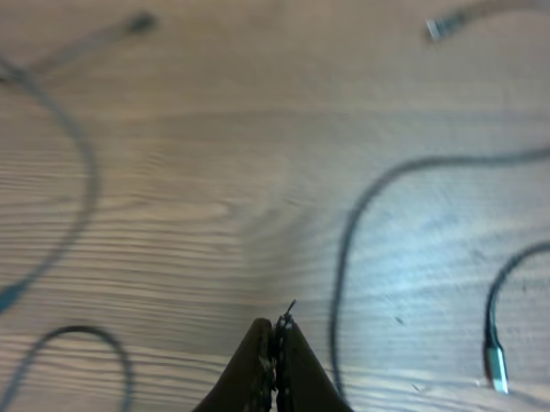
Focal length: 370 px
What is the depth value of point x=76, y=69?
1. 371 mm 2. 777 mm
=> 1.
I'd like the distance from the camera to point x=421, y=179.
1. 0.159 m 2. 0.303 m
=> 2.
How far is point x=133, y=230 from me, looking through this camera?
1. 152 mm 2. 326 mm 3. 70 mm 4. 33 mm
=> 2.
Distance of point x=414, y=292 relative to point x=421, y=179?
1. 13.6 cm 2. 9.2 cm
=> 2.
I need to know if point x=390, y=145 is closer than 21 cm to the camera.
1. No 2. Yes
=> 1.
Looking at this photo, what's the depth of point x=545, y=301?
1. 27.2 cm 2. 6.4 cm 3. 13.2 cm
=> 1.
